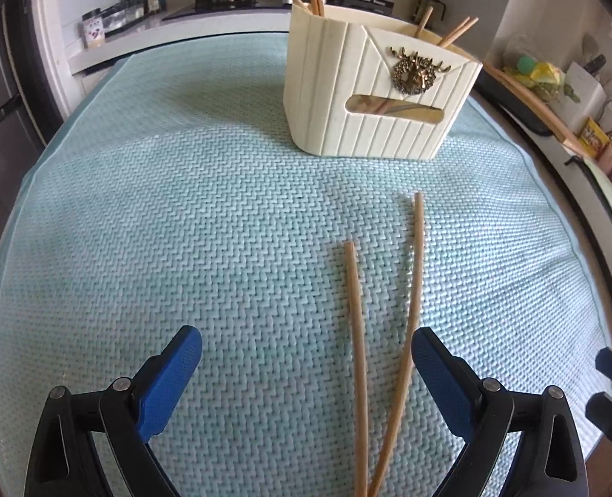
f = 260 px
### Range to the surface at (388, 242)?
0.186 meters

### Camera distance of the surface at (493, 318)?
0.166 meters

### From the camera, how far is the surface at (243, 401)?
0.124 meters

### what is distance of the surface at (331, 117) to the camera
0.192 meters

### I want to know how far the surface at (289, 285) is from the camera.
0.163 meters

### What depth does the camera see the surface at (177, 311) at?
0.146 meters

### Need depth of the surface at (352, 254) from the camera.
0.176 meters

